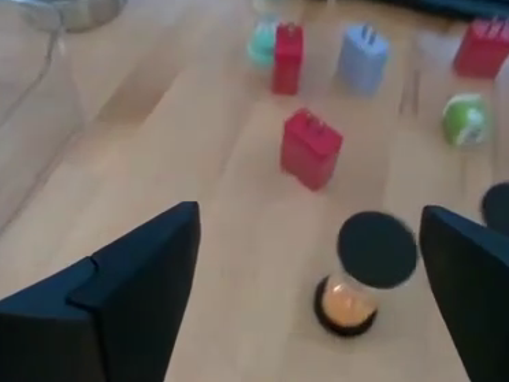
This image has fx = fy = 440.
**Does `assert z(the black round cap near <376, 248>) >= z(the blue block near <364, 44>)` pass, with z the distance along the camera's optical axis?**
No

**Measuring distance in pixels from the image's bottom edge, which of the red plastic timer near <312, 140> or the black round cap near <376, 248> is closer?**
The black round cap

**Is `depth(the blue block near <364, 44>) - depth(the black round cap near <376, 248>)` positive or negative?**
Positive

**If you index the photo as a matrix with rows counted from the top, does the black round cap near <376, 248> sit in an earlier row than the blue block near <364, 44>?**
No

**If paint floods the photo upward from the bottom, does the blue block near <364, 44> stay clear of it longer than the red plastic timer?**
Yes

